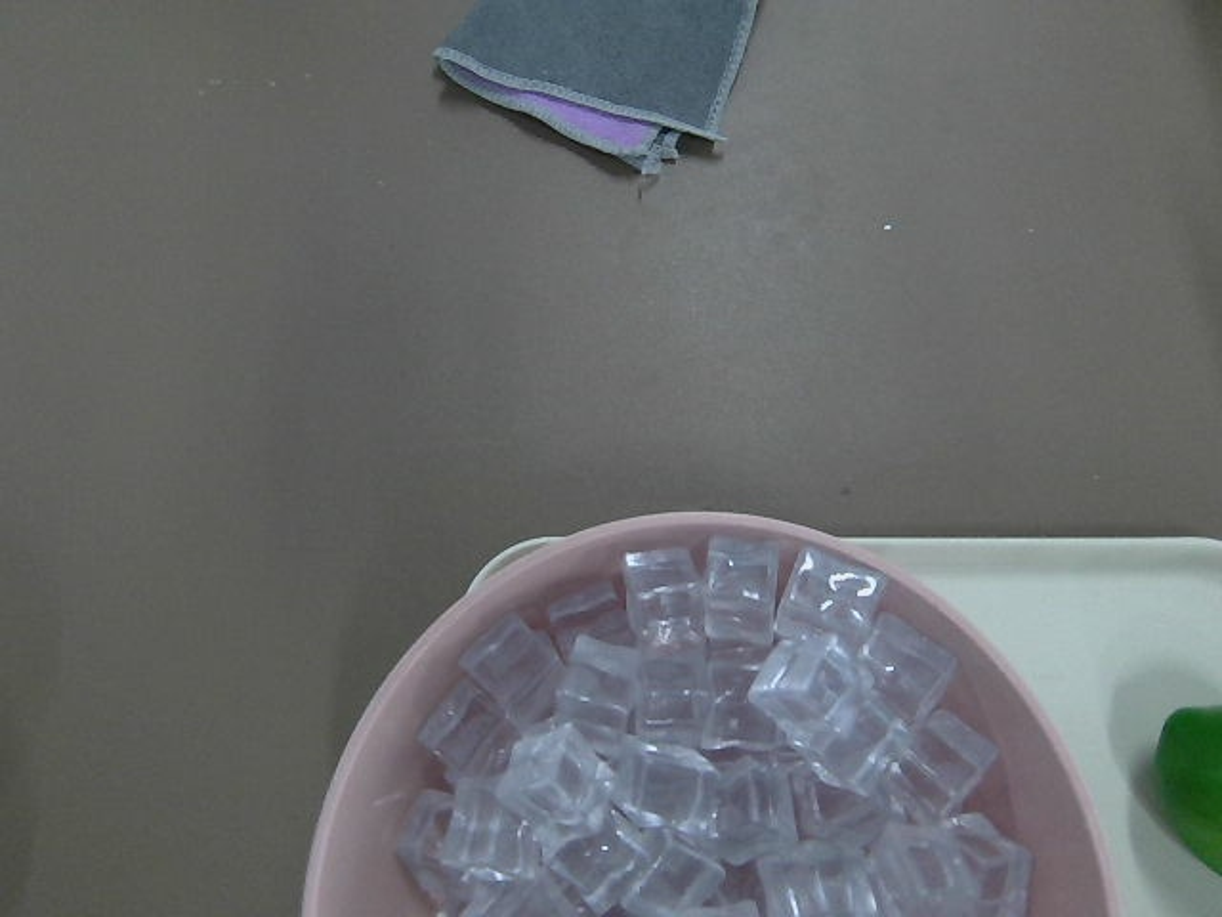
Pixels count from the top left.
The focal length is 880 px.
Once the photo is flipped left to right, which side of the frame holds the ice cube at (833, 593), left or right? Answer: left
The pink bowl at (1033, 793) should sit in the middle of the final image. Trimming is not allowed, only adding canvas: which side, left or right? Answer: right
